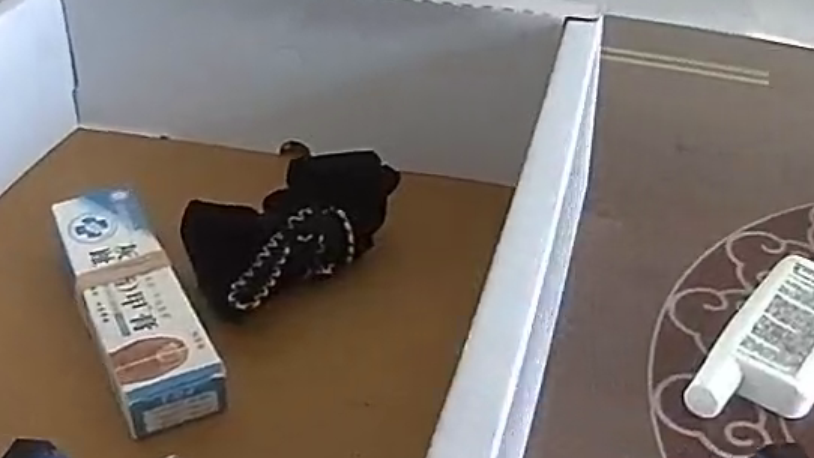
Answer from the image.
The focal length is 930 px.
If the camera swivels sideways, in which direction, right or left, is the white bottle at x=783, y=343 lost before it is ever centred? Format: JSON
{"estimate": "left"}
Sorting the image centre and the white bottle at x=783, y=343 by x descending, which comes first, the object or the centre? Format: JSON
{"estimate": "the object"}
